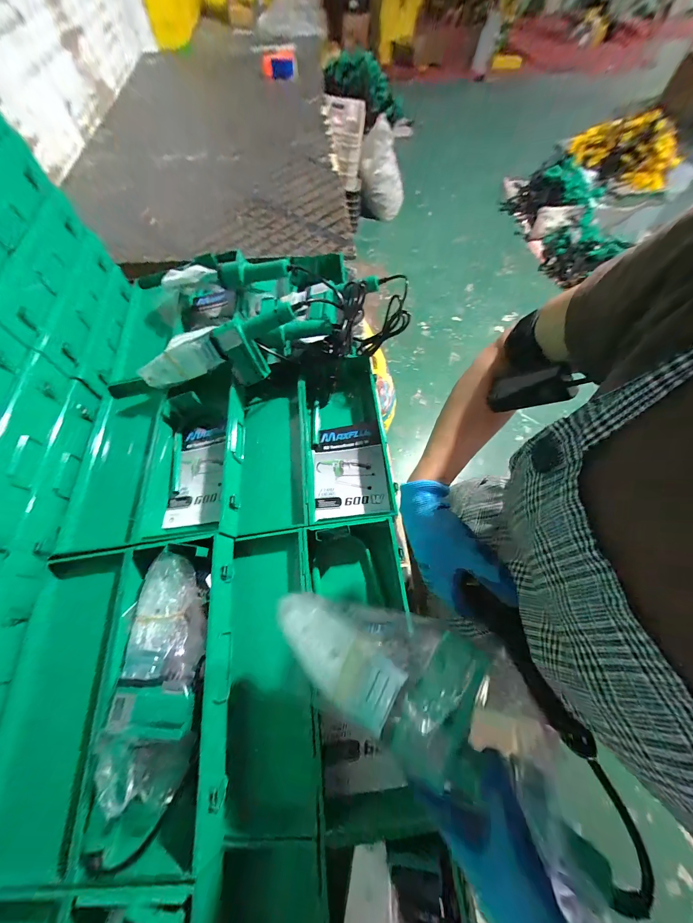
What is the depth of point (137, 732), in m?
0.386
